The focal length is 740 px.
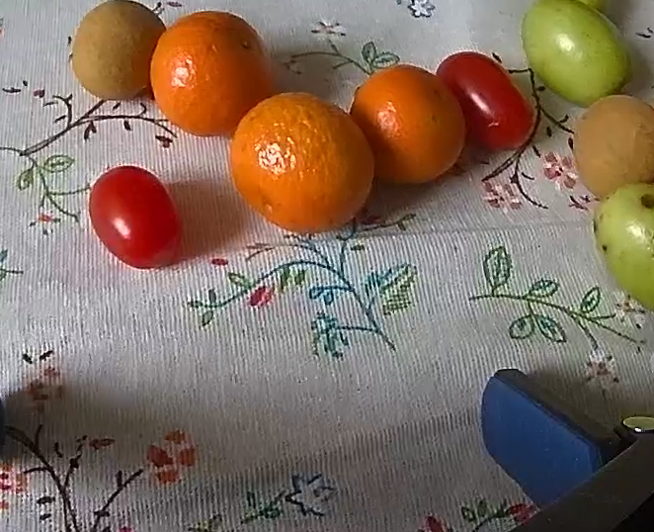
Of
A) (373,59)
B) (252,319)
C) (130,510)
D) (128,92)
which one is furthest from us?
(373,59)

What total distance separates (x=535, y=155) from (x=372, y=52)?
0.188 feet

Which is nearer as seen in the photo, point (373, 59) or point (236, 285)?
point (236, 285)

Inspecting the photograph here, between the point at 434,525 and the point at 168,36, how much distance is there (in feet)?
0.43

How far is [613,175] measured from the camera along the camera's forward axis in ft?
0.58

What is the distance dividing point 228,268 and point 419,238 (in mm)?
46

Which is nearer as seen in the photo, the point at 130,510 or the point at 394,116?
the point at 130,510

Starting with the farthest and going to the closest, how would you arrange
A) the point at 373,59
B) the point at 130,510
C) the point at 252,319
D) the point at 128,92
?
the point at 373,59 > the point at 128,92 > the point at 252,319 > the point at 130,510

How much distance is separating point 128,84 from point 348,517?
120 mm

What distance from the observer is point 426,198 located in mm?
187

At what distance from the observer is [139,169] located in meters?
0.17

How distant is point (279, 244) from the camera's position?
17.4 centimetres

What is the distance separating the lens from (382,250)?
0.17 meters

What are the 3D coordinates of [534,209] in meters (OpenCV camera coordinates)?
(0.055, -0.014, 0.188)

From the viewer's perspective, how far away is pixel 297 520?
0.472 ft

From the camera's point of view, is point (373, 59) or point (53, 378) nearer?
point (53, 378)

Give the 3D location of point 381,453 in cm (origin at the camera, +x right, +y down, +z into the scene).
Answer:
(1.2, 4.0, 15.3)

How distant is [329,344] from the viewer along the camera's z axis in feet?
0.54

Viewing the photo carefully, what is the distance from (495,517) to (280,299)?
6.9 cm

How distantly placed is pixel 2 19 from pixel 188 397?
0.14 meters

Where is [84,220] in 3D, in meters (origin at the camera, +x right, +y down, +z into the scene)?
(-0.060, -0.011, 0.175)

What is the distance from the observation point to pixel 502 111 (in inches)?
7.29

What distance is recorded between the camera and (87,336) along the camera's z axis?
159 mm
